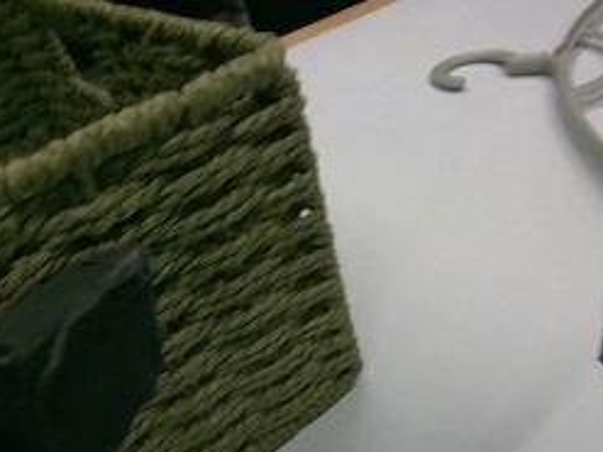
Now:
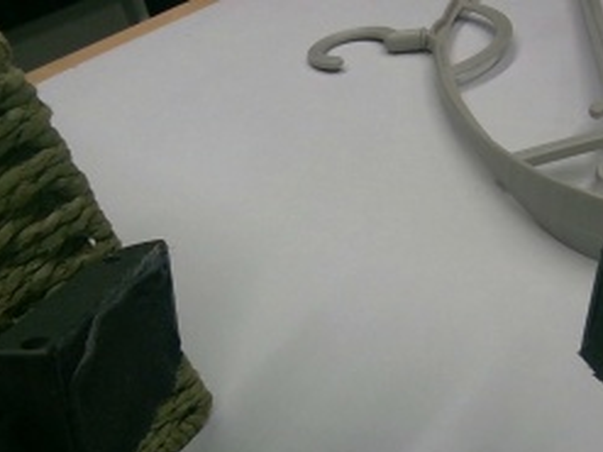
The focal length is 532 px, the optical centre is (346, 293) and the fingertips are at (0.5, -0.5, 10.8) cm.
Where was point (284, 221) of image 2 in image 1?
[416, 220]
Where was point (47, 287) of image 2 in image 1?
[273, 242]
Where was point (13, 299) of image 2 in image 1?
[253, 248]
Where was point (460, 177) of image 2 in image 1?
[585, 188]
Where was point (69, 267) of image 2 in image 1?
[290, 228]
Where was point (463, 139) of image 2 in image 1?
[588, 154]
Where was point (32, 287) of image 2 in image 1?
[265, 240]
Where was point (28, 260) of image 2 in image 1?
[265, 218]
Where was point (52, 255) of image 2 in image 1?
[280, 217]
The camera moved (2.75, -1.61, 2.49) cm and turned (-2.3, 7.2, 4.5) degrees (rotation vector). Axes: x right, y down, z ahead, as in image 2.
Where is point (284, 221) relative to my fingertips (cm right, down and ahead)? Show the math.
Same point in image 1: (416, 220)
Lens distortion: small
With the camera's turn undone = (416, 220) rotated by (2.3, -7.2, -4.5) degrees = (342, 196)
Shift in x = 342 − 284 = 58 px
Pixels from centre = 342 − 346 = -4 px
Depth = (focal length × move right − pixels from centre × move ahead) ÷ shift = (532 × 2.75 − (-4) × 2.49) ÷ 58 = (1463 − (-9.96)) ÷ 58 = 1472.96 ÷ 58 = 25.4 cm
Right of the camera = (x − centre x) × depth ÷ focal length = (284 − 346) × 25.4 ÷ 532 = -3.0 cm
Down from the camera = (y − centre y) × depth ÷ focal length = (221 − 293) × 25.4 ÷ 532 = -3.4 cm
From the fingertips = (right, down, depth) − fingertips = (-3.0, -3.4, 25.4) − (0.5, -0.5, 10.8) = (-3.5, -2.9, 14.6) cm
Between the fingers? no
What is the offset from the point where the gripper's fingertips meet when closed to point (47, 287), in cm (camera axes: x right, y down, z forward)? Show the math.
Same point in image 1: (273, 242)
Lens distortion: small
With the camera's turn undone = (273, 242) rotated by (2.3, -7.2, -4.5) degrees = (198, 227)
Shift in x = 198 − 47 = 151 px
Pixels from centre = 198 − 346 = -148 px
Depth = (focal length × move right − pixels from centre × move ahead) ÷ shift = (532 × 2.75 − (-148) × 2.49) ÷ 151 = (1463 − (-368.52)) ÷ 151 = 1831.52 ÷ 151 = 12.1 cm
Right of the camera = (x − centre x) × depth ÷ focal length = (47 − 346) × 12.1 ÷ 532 = -6.8 cm
Down from the camera = (y − centre y) × depth ÷ focal length = (287 − 293) × 12.1 ÷ 532 = -0.1 cm
From the fingertips = (right, down, depth) − fingertips = (-6.8, -0.1, 12.1) − (0.5, -0.5, 10.8) = (-7.3, 0.4, 1.3) cm
Between the fingers? no
